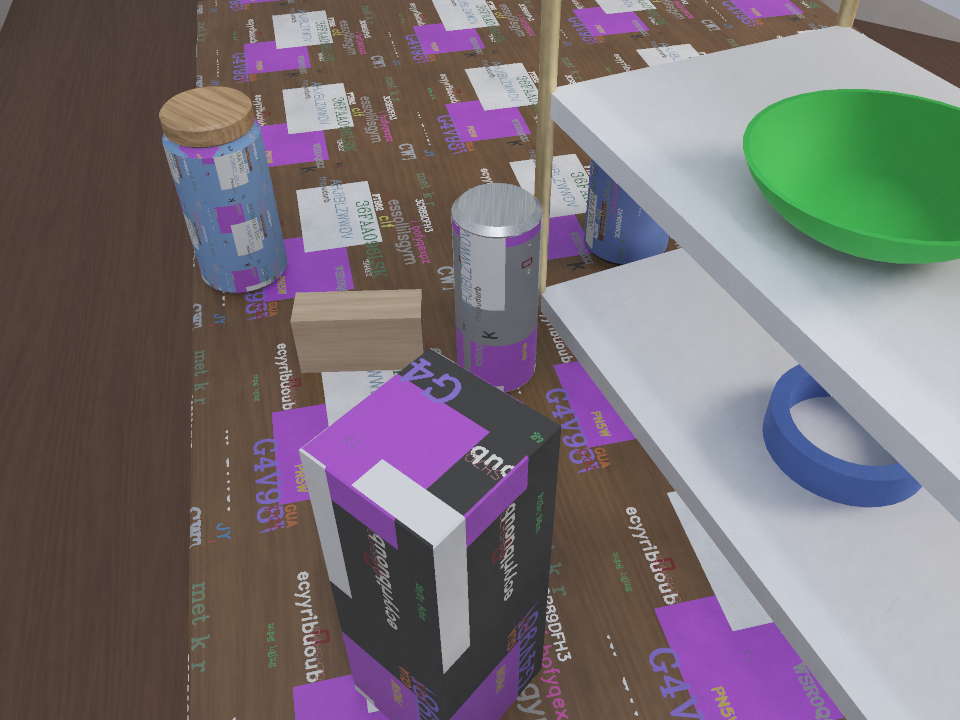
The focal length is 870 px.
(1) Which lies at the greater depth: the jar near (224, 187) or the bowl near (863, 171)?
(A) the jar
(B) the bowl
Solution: A
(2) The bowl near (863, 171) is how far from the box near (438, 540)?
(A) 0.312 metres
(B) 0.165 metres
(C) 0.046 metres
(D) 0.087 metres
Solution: A
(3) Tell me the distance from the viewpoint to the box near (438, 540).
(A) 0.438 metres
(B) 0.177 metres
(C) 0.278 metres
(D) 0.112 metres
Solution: C
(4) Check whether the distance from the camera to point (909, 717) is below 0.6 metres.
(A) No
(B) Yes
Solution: B
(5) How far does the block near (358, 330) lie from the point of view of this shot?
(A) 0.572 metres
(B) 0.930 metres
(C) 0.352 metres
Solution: A
